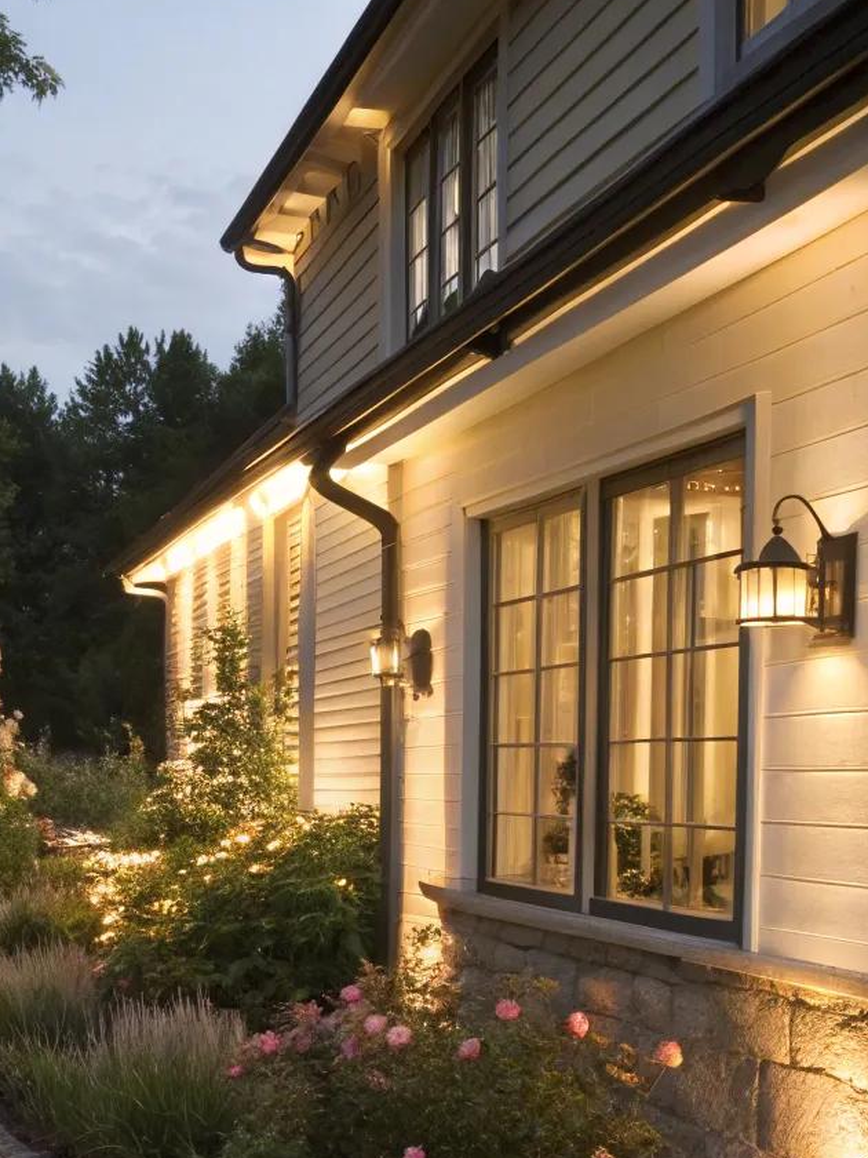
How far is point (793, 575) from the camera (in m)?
3.818
